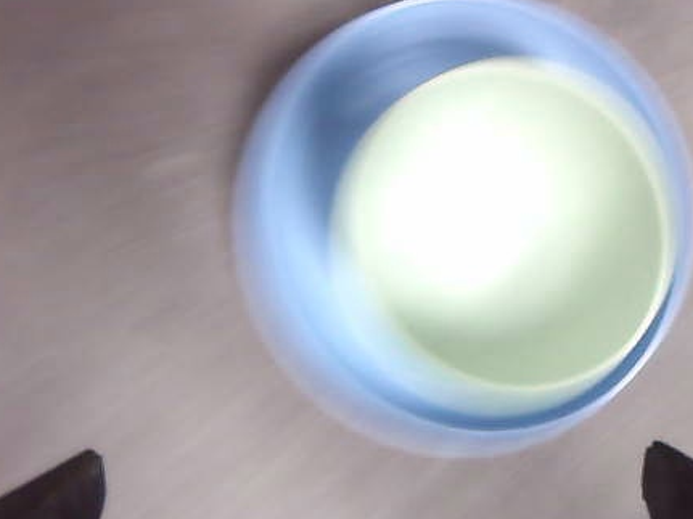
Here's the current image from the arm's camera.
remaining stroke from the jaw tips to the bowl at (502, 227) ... 9in
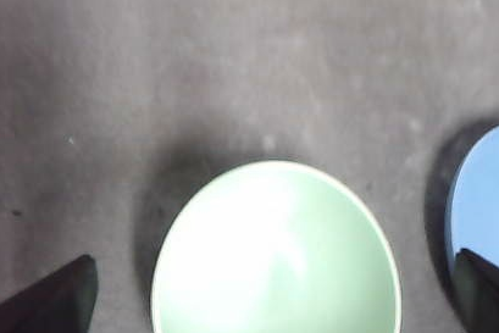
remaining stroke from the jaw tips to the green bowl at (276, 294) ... 7in
